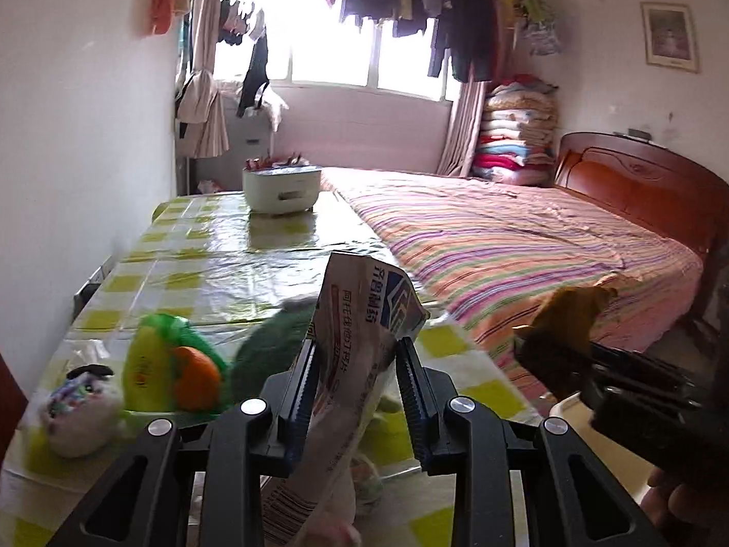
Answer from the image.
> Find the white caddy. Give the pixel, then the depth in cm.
[281, 188], 75 cm
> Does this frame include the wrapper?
yes
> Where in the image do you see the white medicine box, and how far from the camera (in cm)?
[353, 329], 11 cm
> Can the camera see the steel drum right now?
no
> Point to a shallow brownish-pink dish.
not in frame
